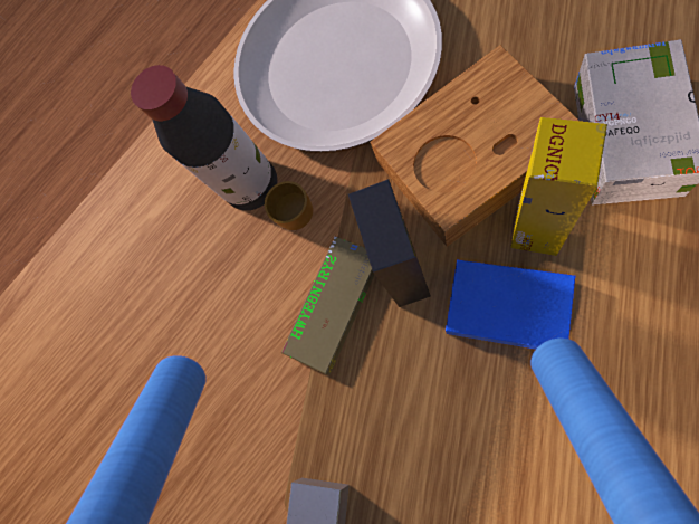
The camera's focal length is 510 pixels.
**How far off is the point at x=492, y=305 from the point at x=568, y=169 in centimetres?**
12.4

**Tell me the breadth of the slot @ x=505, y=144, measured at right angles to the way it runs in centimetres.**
1.0

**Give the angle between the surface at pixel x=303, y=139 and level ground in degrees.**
36

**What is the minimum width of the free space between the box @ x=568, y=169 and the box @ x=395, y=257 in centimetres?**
6.7

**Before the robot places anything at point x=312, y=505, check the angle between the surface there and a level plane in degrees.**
0

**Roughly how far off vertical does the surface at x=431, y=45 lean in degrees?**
50

